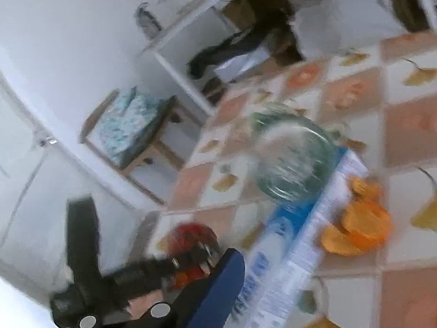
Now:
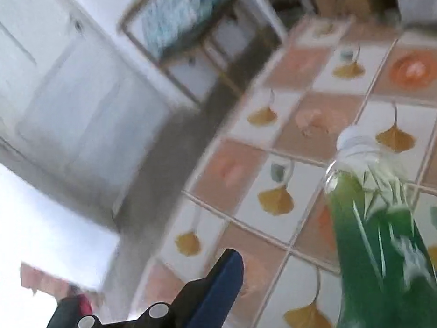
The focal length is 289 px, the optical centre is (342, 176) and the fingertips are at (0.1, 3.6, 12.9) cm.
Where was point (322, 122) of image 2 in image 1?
[248, 129]
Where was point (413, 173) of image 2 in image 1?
[310, 124]
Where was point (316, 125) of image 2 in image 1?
[245, 133]
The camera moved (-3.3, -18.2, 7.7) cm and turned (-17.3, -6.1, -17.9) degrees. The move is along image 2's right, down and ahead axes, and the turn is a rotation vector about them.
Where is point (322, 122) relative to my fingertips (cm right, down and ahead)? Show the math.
Same point in image 1: (248, 129)
Lens distortion: small
Without the rotation = (248, 129) rotated by (17.3, 6.1, 17.9) degrees = (307, 10)
Shift in y = 10 - 122 = -112 px
Pixels from centre = 10 - 176 = -166 px
Depth = (focal length * move down - pixels from centre * move ahead) / shift = (289 * (-18.2) - (-166) * 7.7) / (-112) = (-5259.8 - (-1278.2)) / (-112) = -3981.6 / (-112) = 35.5 cm
Right of the camera ≈ -2.5 cm
Down from the camera ≈ -6.8 cm
From the fingertips = (right, down, depth) - fingertips = (-2.5, -6.8, 35.5) - (0.1, 3.6, 12.9) = (-2.6, -10.4, 22.6) cm
Between the fingers? no
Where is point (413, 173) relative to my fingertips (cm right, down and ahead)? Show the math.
Same point in image 1: (310, 124)
Lens distortion: small
Without the rotation = (310, 124) rotated by (17.3, 6.1, 17.9) degrees = (373, 24)
Shift in y = 24 - 173 = -149 px
Pixels from centre = 24 - 176 = -152 px
Depth = (focal length * move down - pixels from centre * move ahead) / shift = (289 * (-18.2) - (-152) * 7.7) / (-149) = (-5259.8 - (-1170.4)) / (-149) = -4089.4 / (-149) = 27.4 cm
Right of the camera ≈ 6.9 cm
Down from the camera ≈ -0.3 cm
From the fingertips = (right, down, depth) - fingertips = (6.9, -0.3, 27.4) - (0.1, 3.6, 12.9) = (6.8, -3.9, 14.5) cm
Between the fingers? no
